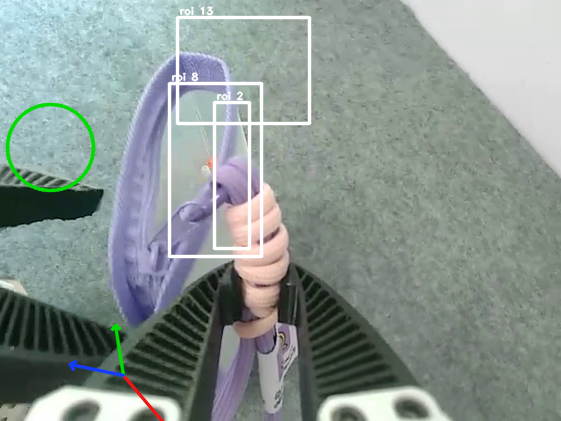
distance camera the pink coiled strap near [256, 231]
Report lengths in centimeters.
10.9 centimetres
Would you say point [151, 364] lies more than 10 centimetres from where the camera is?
No
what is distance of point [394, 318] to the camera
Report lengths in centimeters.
35.5 centimetres
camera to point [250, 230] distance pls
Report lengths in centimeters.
10.9 centimetres
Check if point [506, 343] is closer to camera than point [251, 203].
No
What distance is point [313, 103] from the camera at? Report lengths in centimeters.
41.8 centimetres
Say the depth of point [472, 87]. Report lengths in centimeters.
46.6 centimetres
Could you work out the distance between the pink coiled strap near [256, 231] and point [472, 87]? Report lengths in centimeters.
44.8 centimetres
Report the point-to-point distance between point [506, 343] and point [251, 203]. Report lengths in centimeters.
35.6 centimetres
